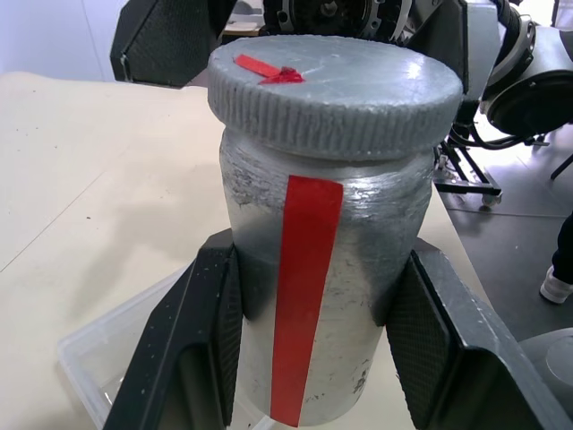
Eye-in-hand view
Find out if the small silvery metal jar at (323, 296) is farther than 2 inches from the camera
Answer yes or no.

Yes.

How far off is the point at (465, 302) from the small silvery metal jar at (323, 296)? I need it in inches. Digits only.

1.0

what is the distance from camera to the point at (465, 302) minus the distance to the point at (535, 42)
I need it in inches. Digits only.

-7.6

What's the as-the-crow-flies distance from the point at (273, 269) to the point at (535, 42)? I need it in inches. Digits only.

11.7

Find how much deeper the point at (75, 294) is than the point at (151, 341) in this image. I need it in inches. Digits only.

9.2

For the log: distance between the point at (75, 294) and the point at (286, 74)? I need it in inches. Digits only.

12.1

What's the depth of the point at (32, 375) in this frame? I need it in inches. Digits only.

9.1

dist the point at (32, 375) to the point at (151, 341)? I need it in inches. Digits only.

9.4

